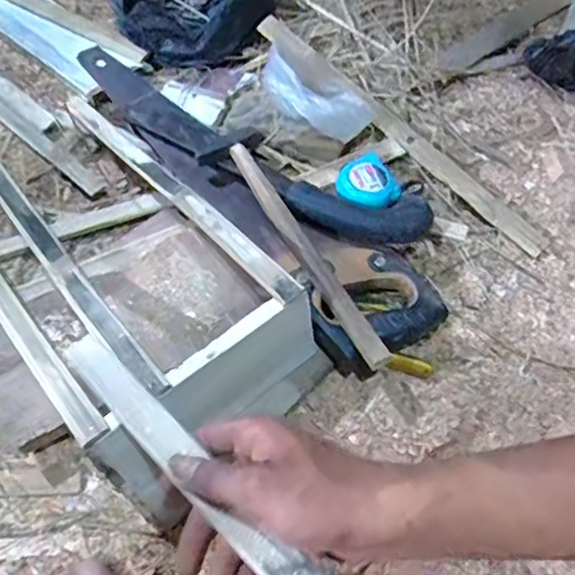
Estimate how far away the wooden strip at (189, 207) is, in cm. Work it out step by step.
Edge pixels: (71, 96), (296, 297)
Real span: about 28.9 cm
Span in pixels = sqrt((296 - 71)^2 + (297 - 96)^2) = 302 px
Focal length: about 590 px
Distance from the camera = focal length * real span / span in pixels = 590 * 28.9 / 302 = 56.5 cm
